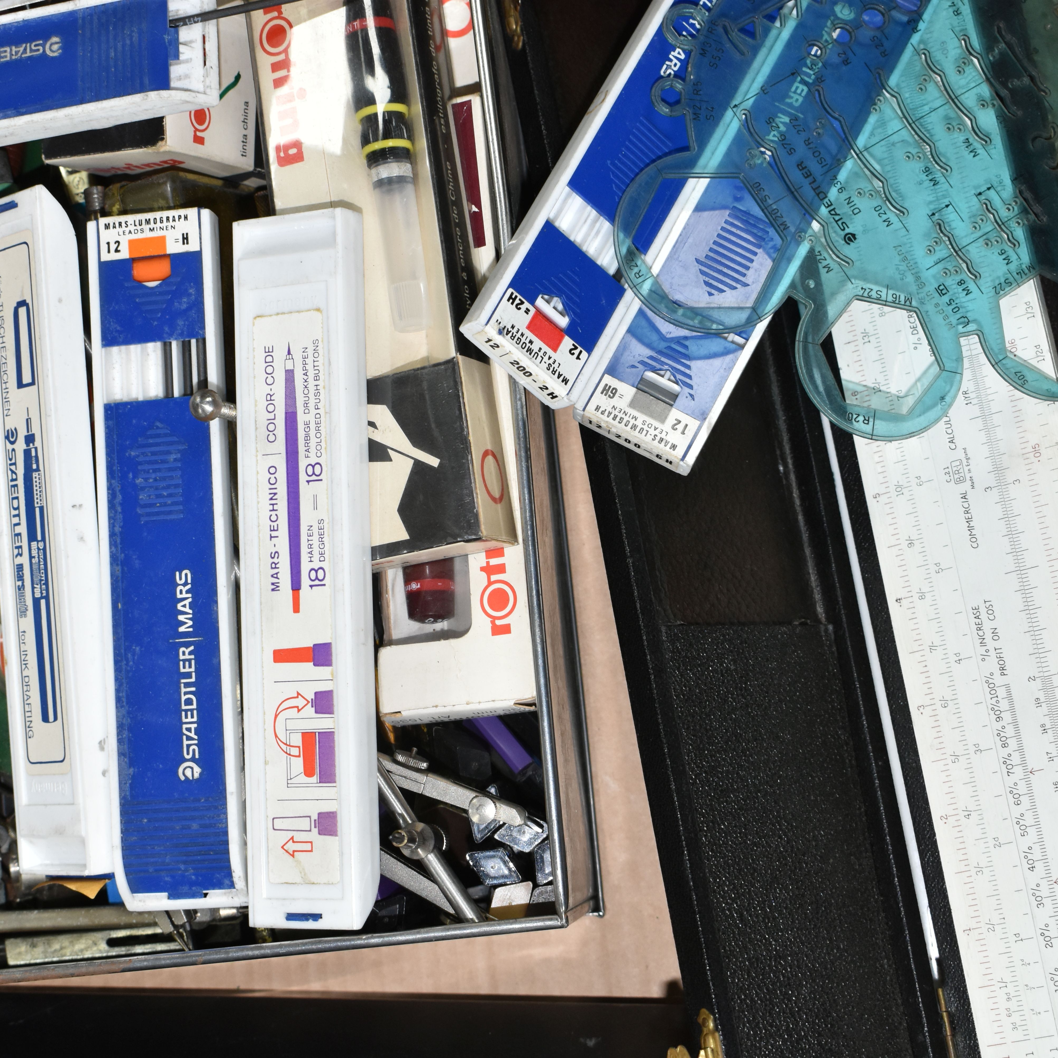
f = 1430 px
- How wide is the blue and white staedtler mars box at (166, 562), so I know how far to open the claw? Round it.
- 0.03 m.
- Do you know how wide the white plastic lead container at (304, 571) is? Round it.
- 0.03 m.
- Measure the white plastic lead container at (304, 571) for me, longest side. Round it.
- 0.17 m.
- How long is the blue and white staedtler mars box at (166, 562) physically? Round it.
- 0.17 m.
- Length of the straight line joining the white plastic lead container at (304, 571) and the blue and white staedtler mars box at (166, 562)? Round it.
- 0.04 m.
